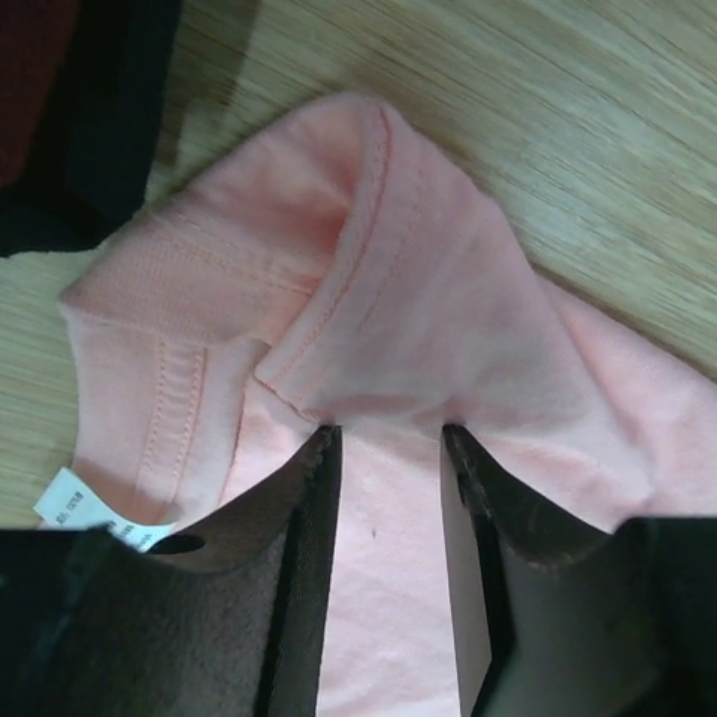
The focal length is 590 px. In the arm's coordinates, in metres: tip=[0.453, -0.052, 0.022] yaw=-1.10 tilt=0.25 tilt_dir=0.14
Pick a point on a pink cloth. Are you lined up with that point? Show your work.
Pink cloth: at (332, 280)
Where the gripper would land: (394, 429)
Error right in the picture ≈ -0.013 m
Error up in the picture ≈ 0.043 m
Picture right, in the arm's axes = (cos(yaw), sin(yaw)) = (cos(-1.10), sin(-1.10)) = (0.454, -0.891)
Picture up, in the arm's axes = (-sin(yaw), cos(yaw)) = (0.891, 0.454)
Move = error right · picture right + error up · picture up = -0.013 · (0.454, -0.891) + 0.043 · (0.891, 0.454) = (0.032, 0.031) m
Target = tip + move = (0.453, -0.052) + (0.032, 0.031) = (0.485, -0.021) m
Distance to move = √(0.032² + 0.031²) = 0.045 m
Lined up (within 0.02 m)? 0.045 ≥ 0.02, so no
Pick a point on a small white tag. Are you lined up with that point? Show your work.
Small white tag: at (69, 507)
Where the gripper would land: (394, 429)
Error right in the picture ≈ -0.090 m
Error up in the picture ≈ -0.025 m
Picture right, in the arm's axes = (cos(yaw), sin(yaw)) = (cos(-1.10), sin(-1.10)) = (0.454, -0.891)
Picture up, in the arm's axes = (-sin(yaw), cos(yaw)) = (0.891, 0.454)
Move = error right · picture right + error up · picture up = -0.090 · (0.454, -0.891) + (-0.025) · (0.891, 0.454) = (-0.063, 0.069) m
Target = tip + move = (0.453, -0.052) + (-0.063, 0.069) = (0.390, 0.017) m
Distance to move = √((-0.063)² + 0.069²) = 0.093 m
Lined up (within 0.02 m)? 0.093 ≥ 0.02, so no
